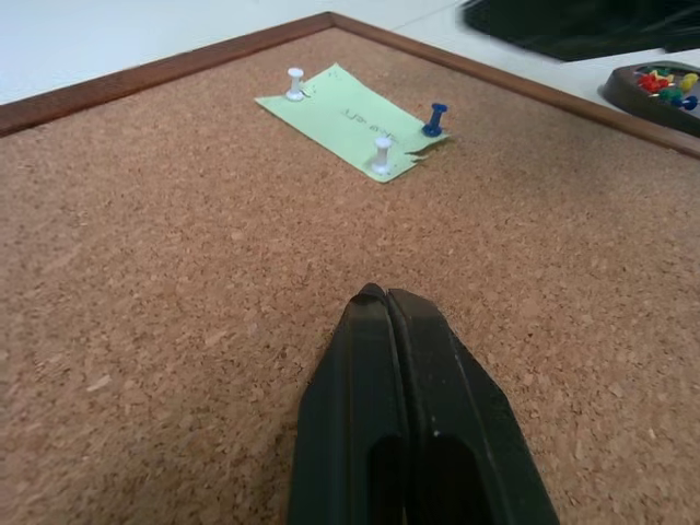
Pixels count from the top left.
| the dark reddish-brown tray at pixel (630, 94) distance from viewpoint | 26cm |
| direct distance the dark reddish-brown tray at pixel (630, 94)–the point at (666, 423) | 23cm |
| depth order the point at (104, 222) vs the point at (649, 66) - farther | the point at (649, 66) |
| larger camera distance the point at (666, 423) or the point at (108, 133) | the point at (108, 133) |
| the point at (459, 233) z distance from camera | 14cm |
